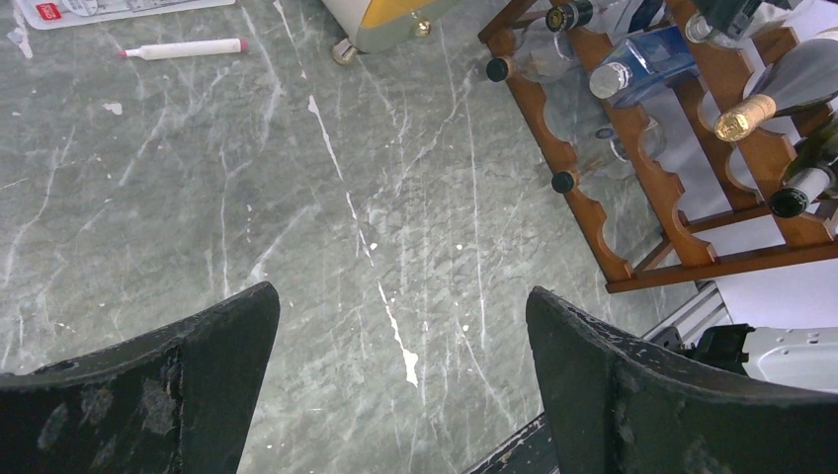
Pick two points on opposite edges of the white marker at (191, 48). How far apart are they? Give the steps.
Real span ≈ 11.2 cm
Edges: (120, 55), (246, 44)
Apparent span = √((246 − 120)² + (55 − 44)²) = 126 px
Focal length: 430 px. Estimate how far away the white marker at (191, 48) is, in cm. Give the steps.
Distance = focal length × real span / apparent span = 430 × 11.2 / 126 = 38.2 cm
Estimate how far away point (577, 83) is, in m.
0.722
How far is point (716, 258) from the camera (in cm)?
51.7
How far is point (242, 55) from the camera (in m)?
0.430
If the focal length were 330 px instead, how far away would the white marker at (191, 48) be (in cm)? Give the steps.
Distance = focal length × real span / apparent span = 330 × 11.2 / 126 = 29.3 cm
